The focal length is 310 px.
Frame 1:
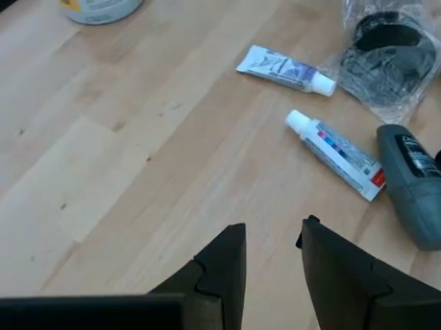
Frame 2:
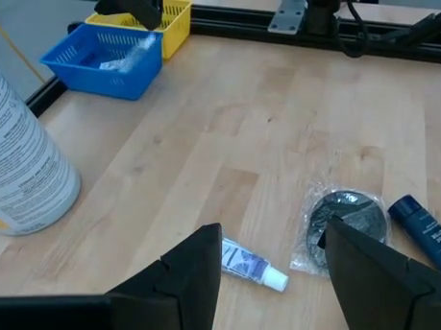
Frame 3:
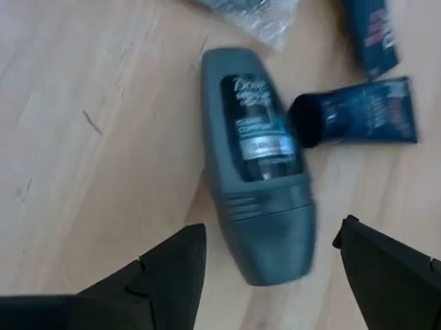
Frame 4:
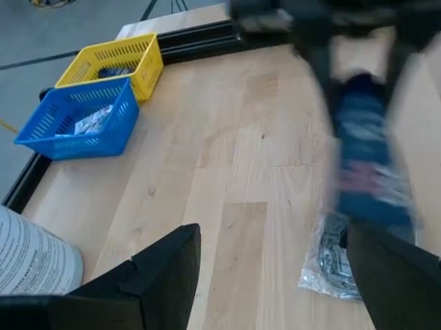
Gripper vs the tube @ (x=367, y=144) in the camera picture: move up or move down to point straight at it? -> up
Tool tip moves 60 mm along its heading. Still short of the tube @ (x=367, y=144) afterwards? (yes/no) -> yes
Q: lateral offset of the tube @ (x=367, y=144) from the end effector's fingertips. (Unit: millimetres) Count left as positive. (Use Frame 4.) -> -61
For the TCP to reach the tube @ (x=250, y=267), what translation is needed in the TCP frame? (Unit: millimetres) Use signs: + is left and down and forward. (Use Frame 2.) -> [4, 123, 146]
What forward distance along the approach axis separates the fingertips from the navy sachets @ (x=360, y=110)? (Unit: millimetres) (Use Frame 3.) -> 75
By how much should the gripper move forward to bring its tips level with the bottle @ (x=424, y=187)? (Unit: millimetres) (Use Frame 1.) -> 99
